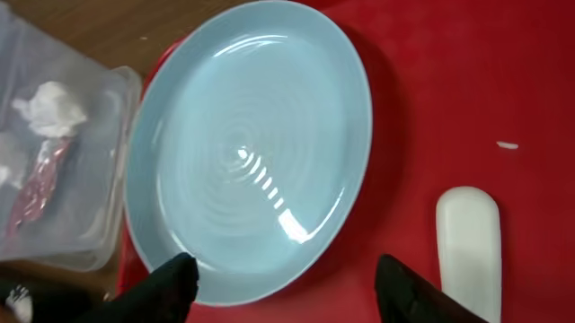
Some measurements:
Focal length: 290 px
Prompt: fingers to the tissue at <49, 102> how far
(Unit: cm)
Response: 32.3

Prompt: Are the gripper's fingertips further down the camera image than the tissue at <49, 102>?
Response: yes

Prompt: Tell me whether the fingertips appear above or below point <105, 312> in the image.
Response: above

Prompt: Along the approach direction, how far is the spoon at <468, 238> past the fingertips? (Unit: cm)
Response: 2.1

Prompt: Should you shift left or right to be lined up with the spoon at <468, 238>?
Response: right

